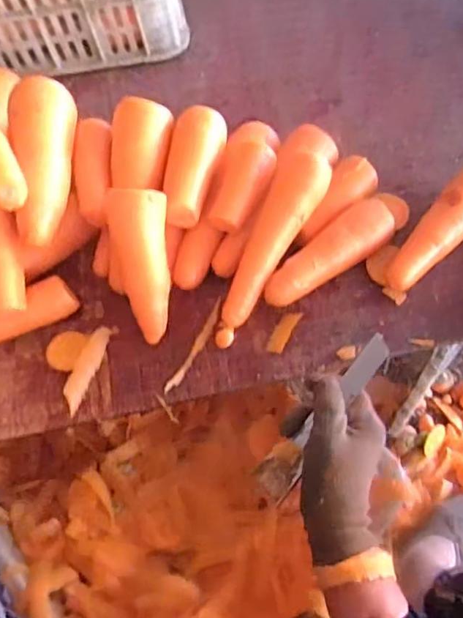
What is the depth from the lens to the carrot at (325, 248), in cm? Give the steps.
Edges: (266, 303), (389, 210)
Actual size across the line of sight ≈ 16.2 cm
Size in pixels = √((389 − 266)² + (303 − 210)²) = 154 px
Focal length ≈ 510 px
Depth = focal length × actual size / size in pixels = 510 × 16.2 / 154 = 53.6 cm
